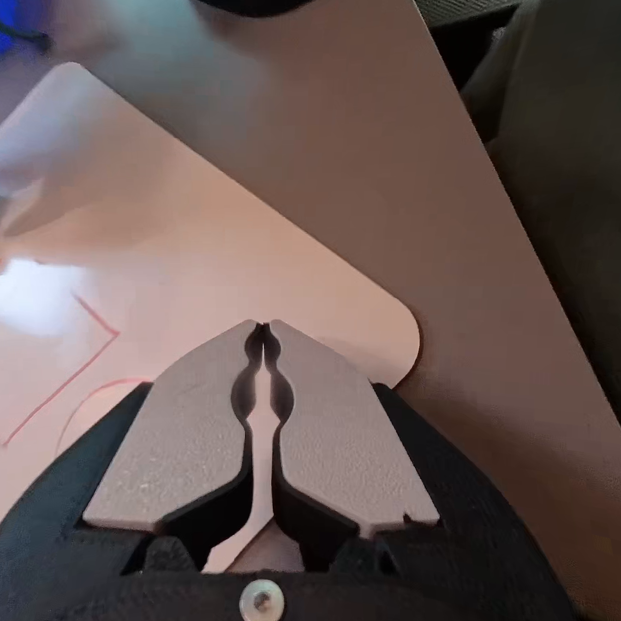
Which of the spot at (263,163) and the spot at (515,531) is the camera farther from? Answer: The spot at (263,163)
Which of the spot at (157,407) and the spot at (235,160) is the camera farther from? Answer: The spot at (235,160)
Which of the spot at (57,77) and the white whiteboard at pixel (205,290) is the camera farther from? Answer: The spot at (57,77)
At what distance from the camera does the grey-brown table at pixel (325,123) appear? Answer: Approx. 21 centimetres
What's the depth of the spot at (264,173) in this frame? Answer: Approx. 20 centimetres
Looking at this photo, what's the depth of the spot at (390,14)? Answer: Approx. 22 centimetres
